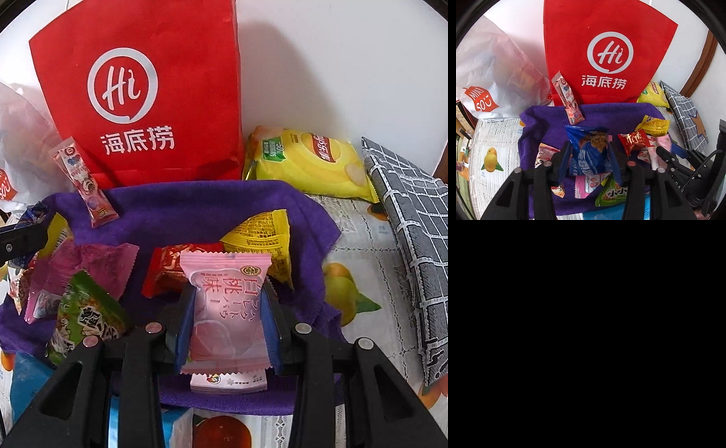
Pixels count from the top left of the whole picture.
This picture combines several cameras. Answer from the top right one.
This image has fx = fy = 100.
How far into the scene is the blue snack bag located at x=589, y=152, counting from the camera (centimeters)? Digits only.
11

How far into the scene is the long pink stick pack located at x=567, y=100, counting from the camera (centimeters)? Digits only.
18

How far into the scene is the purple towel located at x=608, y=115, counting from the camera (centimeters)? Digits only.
26

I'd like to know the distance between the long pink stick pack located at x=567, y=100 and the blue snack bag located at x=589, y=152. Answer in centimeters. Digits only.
11

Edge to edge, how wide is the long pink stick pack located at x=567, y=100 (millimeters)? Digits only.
24

